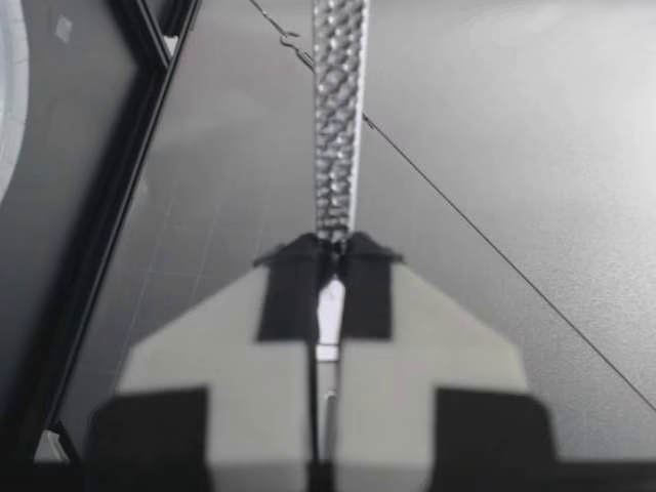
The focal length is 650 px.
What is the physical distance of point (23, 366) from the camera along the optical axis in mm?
524

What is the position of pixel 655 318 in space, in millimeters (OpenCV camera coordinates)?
(287, 55, 566)

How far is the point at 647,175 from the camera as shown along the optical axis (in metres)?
0.63

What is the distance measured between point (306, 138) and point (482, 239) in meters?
0.20

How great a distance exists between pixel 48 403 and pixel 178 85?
1.162ft

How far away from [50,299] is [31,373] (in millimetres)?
63

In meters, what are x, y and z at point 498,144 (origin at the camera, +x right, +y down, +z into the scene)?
(0.174, -0.112, 0.654)

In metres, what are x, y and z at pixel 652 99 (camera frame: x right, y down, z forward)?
(0.336, -0.160, 0.669)

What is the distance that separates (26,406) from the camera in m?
0.53

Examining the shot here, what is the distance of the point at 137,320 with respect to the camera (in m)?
0.58

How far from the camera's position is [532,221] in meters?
0.61

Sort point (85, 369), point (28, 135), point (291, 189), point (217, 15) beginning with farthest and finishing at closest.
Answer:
point (217, 15), point (291, 189), point (85, 369), point (28, 135)

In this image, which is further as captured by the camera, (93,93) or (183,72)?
(183,72)

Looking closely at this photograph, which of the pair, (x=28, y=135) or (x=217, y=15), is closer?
(x=28, y=135)

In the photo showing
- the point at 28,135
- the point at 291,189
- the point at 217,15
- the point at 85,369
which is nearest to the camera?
the point at 28,135

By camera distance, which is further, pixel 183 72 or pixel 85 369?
pixel 183 72

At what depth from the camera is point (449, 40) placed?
71.7cm

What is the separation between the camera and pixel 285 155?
65.6 cm

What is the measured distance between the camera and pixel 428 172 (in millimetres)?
642

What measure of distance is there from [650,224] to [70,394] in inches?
21.28

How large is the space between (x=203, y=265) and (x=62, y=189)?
0.14 m

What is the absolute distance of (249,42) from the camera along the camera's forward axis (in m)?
0.72
